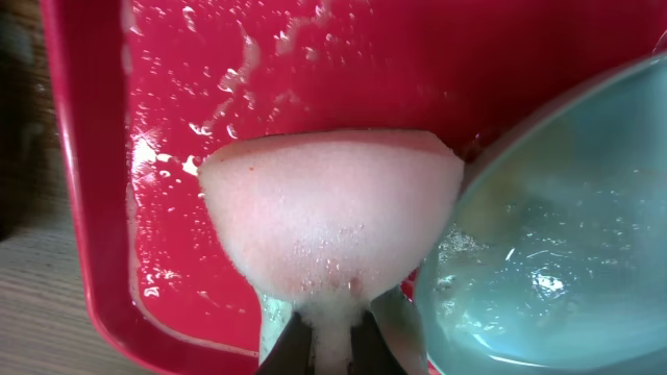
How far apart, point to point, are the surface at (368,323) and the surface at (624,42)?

The distance separating the surface at (368,323) and the surface at (624,42) is roughly 11.1cm.

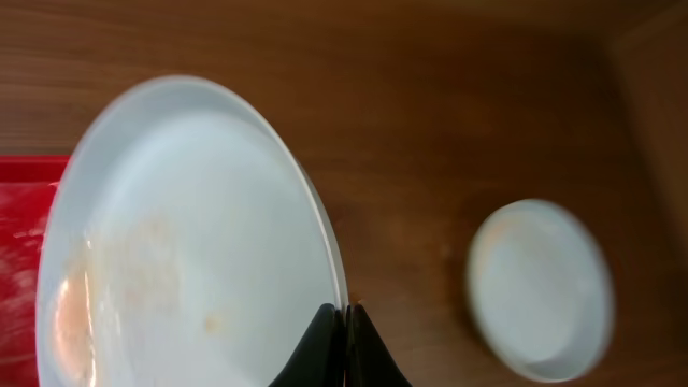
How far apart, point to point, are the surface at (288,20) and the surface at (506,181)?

The distance separating the surface at (288,20) and the surface at (506,181) is roughly 31.0cm.

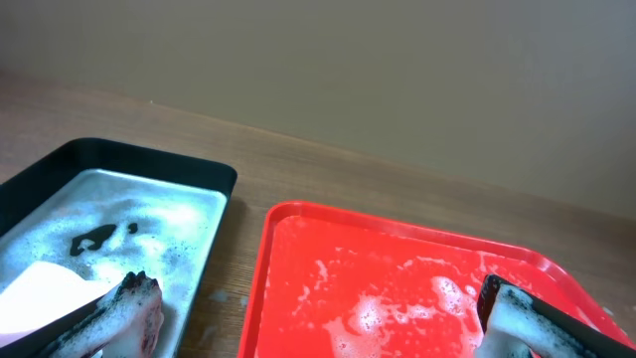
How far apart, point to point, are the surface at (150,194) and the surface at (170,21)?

The distance separating the surface at (150,194) and the surface at (170,21) is roughly 31.0cm.

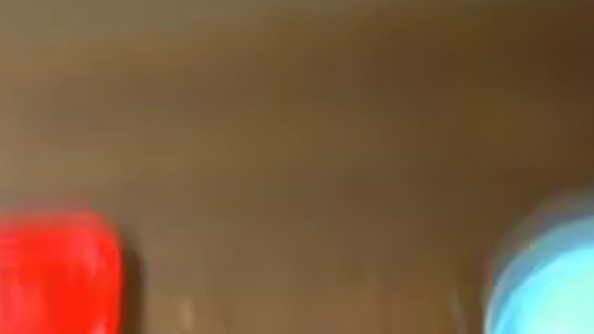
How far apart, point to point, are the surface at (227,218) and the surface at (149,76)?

The distance separating the surface at (227,218) and the surface at (149,76) is roughly 17.9cm.

